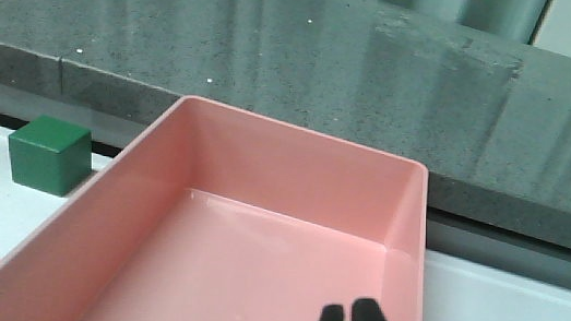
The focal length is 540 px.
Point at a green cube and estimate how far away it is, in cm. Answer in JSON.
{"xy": [49, 149], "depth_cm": 47.9}
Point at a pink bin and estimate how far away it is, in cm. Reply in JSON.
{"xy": [161, 306], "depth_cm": 42.0}
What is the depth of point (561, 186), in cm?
57.0
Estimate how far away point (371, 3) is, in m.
1.033
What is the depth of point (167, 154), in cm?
48.1
